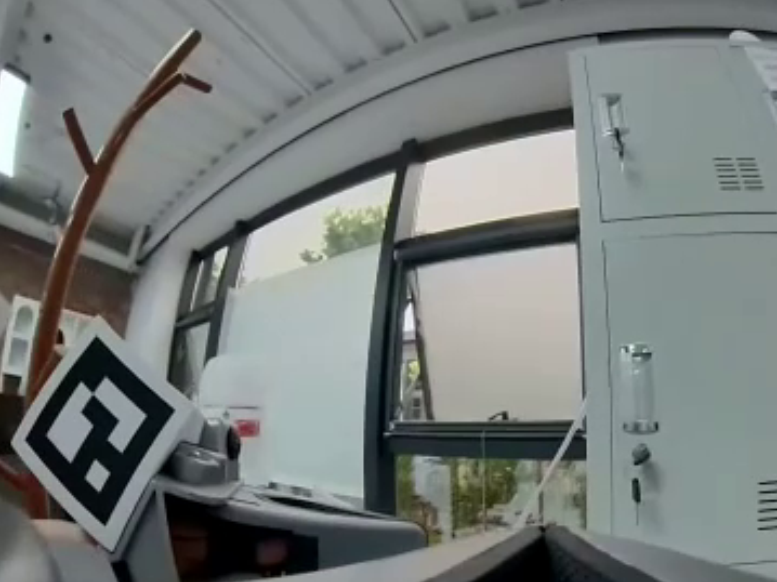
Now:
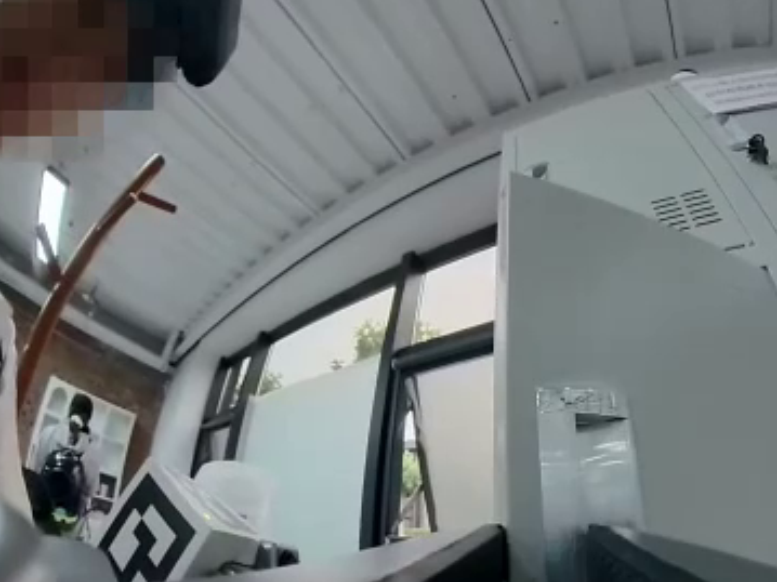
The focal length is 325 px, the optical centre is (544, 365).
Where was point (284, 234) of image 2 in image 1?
[270, 116]
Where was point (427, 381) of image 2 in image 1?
[429, 273]
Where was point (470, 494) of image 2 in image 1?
[471, 387]
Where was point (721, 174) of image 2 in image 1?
[769, 148]
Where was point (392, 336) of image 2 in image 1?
[394, 226]
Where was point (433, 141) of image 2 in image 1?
[451, 25]
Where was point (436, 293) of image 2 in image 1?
[437, 182]
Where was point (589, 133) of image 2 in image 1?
[660, 74]
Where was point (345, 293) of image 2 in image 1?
[334, 179]
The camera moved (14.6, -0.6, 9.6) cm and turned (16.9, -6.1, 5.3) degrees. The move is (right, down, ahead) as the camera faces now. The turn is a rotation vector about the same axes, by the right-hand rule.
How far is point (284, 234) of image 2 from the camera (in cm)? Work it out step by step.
Same point in image 1: (270, 116)
Lens distortion: too large to triangulate
Depth by eye: about 180.1 cm
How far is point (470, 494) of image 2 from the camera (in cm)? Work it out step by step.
Same point in image 1: (471, 387)
Lens distortion: small
Corrected for the turn = (471, 387) rotated by (-16.9, 6.1, -5.3) degrees = (510, 492)
Parallax in x = 510 - 470 = 40 px
Pixels from centre = 510 - 544 = -34 px
Depth = (focal length * move right - pixels from centre * move ahead) / parallax = (325 * 14.6 - (-34) * 9.6) / 40 = (4745 - (-326.4)) / 40 = 5071.4 / 40 = 126.8 cm
